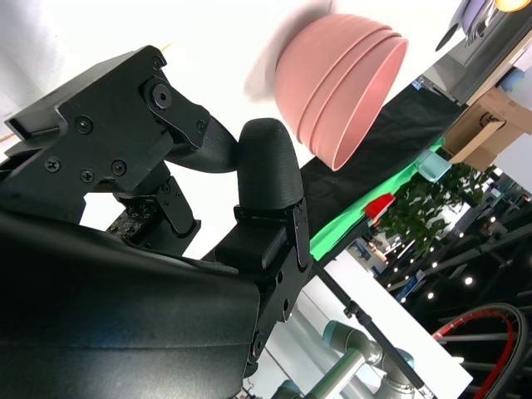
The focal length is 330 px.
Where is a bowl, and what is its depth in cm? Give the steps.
Position in the image: (355, 97)
Edge pixels: (321, 159), (395, 37)
Size in the image = sqrt((395 - 321)**2 + (159 - 37)**2) = 143 px
Actual size ~ 11.3 cm
Depth = focal length * actual size / size in the image = 330 * 11.3 / 143 = 26.1 cm
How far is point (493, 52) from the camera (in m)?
1.549
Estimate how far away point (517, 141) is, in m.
1.810
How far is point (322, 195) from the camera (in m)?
0.905
